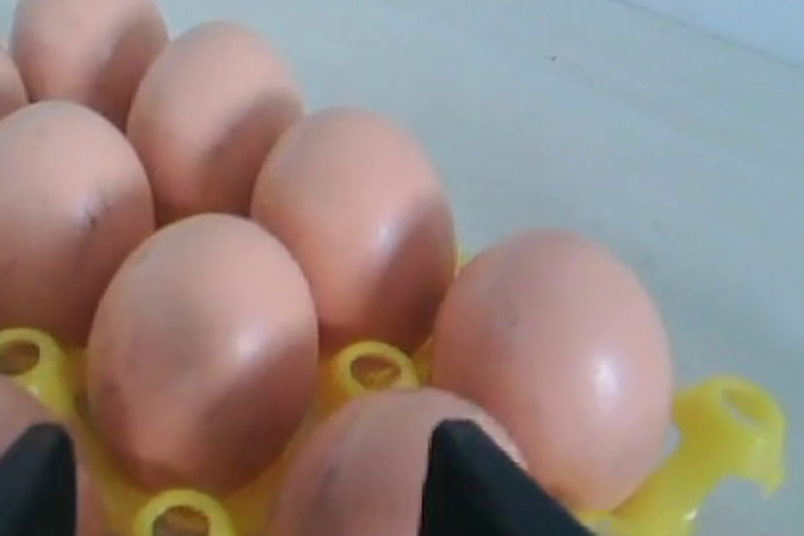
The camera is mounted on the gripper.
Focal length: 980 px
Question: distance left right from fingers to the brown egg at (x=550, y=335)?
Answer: right 2.0in

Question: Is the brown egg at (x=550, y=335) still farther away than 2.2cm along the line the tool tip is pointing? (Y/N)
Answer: Y

